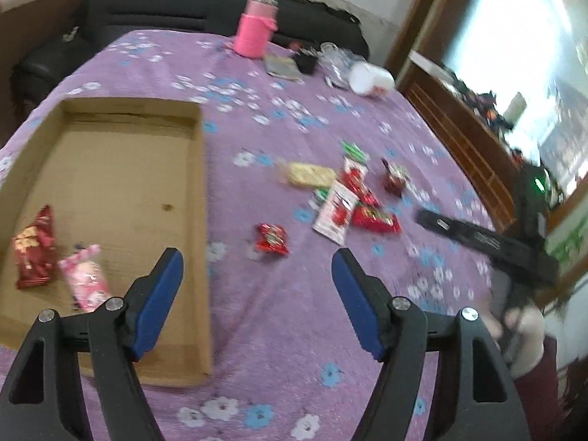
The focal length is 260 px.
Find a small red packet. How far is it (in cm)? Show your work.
Position in the image: (272, 238)
Edges: (256, 239), (286, 240)
Size in the image = √((286 - 256)² + (240 - 239)²) = 30 px
True size ≈ 2.9 cm
Depth = focal length · true size / size in the image = 260 · 2.9 / 30 = 25.1 cm
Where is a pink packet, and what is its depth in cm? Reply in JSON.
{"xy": [86, 279], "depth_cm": 15.6}
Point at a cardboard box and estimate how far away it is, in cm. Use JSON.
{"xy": [200, 195], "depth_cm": 22.8}
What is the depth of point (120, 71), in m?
0.39
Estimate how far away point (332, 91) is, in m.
0.57
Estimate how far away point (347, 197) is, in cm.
30.1
